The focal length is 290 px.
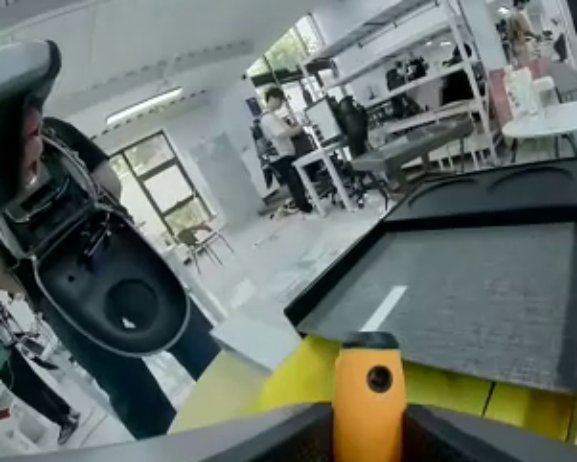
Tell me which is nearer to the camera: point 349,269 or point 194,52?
point 349,269

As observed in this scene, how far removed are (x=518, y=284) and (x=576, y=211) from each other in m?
0.078

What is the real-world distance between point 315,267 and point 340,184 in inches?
111.46

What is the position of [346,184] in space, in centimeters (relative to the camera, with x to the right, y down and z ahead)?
(69.6, -58.0, 357.6)

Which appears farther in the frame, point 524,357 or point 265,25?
point 265,25

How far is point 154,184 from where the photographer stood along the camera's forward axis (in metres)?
6.366

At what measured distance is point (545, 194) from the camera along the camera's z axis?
6.64 inches

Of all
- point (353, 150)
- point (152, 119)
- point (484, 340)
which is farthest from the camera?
point (152, 119)

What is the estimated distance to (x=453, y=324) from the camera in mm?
141

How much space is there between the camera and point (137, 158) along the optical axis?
20.408 ft

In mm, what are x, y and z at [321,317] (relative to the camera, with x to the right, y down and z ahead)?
(25, 69, 227)

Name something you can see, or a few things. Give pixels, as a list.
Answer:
- screwdriver (369, 443)

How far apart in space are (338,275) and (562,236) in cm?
18.4

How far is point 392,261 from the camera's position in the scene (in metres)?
0.239

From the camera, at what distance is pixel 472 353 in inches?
4.61

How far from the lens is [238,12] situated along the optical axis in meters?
3.706

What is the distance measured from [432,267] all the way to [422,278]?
1.3 cm

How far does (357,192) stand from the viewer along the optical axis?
3.440 metres
